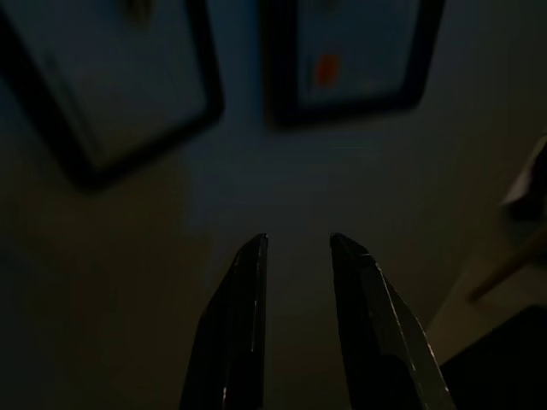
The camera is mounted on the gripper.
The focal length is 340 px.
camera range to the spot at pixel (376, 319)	2.9 in.
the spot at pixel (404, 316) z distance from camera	3.0 in.
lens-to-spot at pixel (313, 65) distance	5.6 in.
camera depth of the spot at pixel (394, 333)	2.8 in.
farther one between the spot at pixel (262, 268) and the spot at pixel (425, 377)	The spot at pixel (262, 268).
